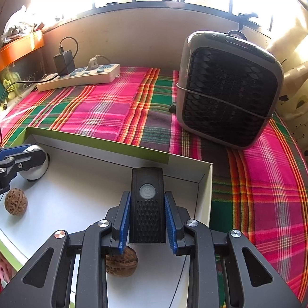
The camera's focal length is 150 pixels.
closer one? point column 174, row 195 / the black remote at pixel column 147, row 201 The black remote at pixel column 147, row 201 is in front.
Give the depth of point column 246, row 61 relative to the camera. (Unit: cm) 9.3 cm.
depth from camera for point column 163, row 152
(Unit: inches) Approximately 4.7 in.
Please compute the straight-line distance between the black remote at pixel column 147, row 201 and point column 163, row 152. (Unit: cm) 4.1 cm or so.
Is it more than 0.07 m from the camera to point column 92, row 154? yes
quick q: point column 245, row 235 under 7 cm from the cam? no
